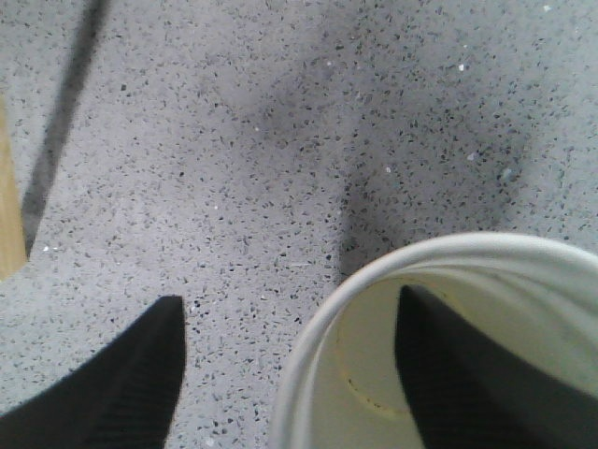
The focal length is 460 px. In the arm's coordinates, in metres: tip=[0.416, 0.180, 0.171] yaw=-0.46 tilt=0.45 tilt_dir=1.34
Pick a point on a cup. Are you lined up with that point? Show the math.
Cup: at (524, 289)
Going straight down, the gripper lands at: (290, 322)
Offset right in the picture ≈ 0.068 m
Offset up in the picture ≈ 0.007 m
Picture right, in the arm's axes = (cos(yaw), sin(yaw)) = (cos(-0.46), sin(-0.46)) = (0.896, -0.444)
Picture up, in the arm's axes = (-sin(yaw), cos(yaw)) = (0.444, 0.896)
Move = offset right * picture right + offset up * picture up = 0.068 * (0.896, -0.444) + 0.007 * (0.444, 0.896) = (0.064, -0.024) m
Target = tip + move = (0.416, 0.180) + (0.064, -0.024) = (0.480, 0.156) m
Distance to move = sqrt(0.064^2 + (-0.024)^2) = 0.068 m
Lined up (within 0.02 m)? 0.068 >= 0.02, so no
